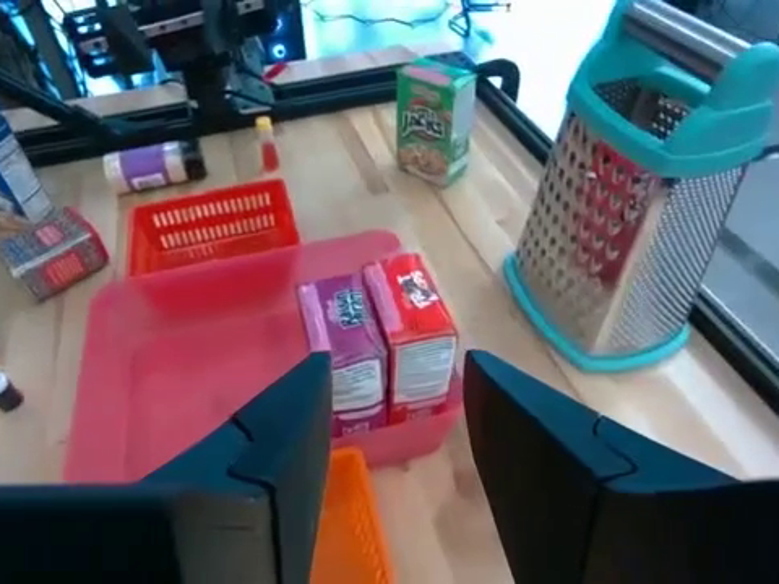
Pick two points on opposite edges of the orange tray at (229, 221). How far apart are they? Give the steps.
True span: about 15.4 cm
Edges: (130, 241), (291, 210)
Apparent span = sqrt((291 - 130)^2 + (241 - 210)^2) = 164 px
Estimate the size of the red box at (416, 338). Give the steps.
True span: about 10.6 cm
Edges: (401, 253), (430, 414)
Apparent span = sqrt((430 - 401)^2 + (414 - 253)^2) = 164 px
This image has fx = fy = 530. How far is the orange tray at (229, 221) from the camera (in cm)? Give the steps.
Depth = focal length * true span / apparent span = 530 * 15.4 / 164 = 49.8 cm
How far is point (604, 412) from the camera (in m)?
0.398
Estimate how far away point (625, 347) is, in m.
0.416
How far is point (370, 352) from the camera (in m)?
0.295
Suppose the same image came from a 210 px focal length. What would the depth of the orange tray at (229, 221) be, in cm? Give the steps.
Depth = focal length * true span / apparent span = 210 * 15.4 / 164 = 19.7 cm
